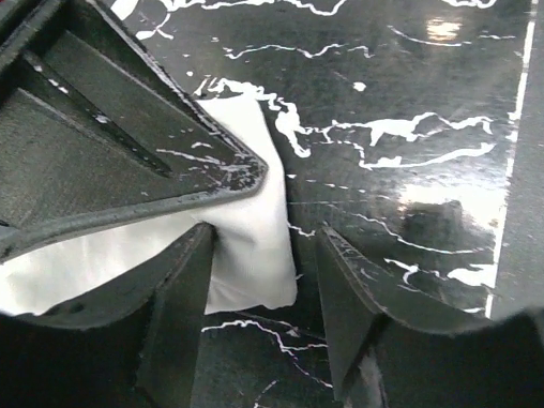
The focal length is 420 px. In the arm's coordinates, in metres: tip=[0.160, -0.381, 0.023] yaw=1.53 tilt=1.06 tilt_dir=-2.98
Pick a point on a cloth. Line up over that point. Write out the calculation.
Cloth: pixel (253, 270)
Where the gripper would land: (262, 237)
Gap right in the image ≈ -0.005 m
Gap up in the image ≈ -0.012 m
Image right, in the arm's axes = (cos(yaw), sin(yaw)) = (cos(1.53), sin(1.53)) = (0.041, 0.999)
Image up, in the arm's axes = (-sin(yaw), cos(yaw)) = (-0.999, 0.041)
Move = gap right * image right + gap up * image up = -0.005 * (0.041, 0.999) + (-0.012) * (-0.999, 0.041) = (0.012, -0.005) m
Goal = tip + move = (0.160, -0.381) + (0.012, -0.005) = (0.172, -0.386) m
Distance to move = sqrt(0.012^2 + (-0.005)^2) = 0.013 m
Lined up already (within 0.02 m)? 0.013 < 0.02, so yes
